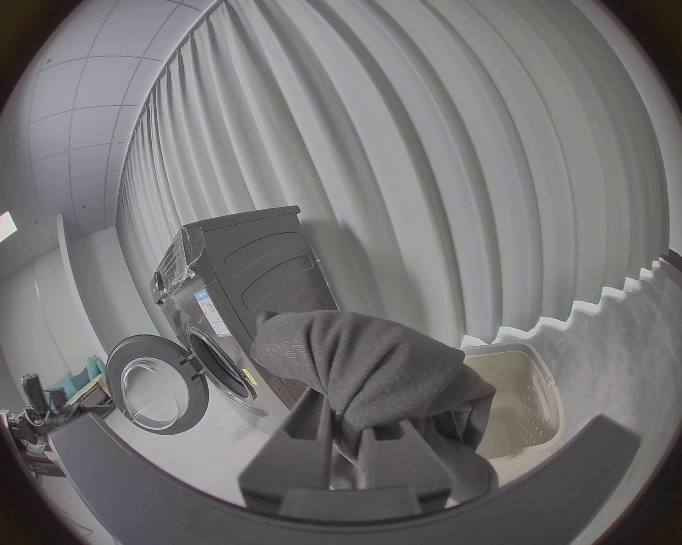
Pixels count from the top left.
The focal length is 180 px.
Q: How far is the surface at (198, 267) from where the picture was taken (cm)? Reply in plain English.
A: Along the camera's viewing axis, the surface at (198, 267) is 29.9 centimeters out.
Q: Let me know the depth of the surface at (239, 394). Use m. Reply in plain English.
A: The distance from the camera to the surface at (239, 394) is 0.556 meters.
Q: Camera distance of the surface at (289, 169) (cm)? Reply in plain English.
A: In camera coordinates, the surface at (289, 169) has a depth of 70.7 centimeters.
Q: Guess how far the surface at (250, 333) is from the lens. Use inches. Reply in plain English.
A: The distance between the lens and the surface at (250, 333) is 14.3 inches.
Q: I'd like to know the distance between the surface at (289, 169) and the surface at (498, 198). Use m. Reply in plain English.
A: The distance of the surface at (289, 169) from the surface at (498, 198) is about 0.806 meters.
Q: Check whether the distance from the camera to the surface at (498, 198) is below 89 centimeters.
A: yep
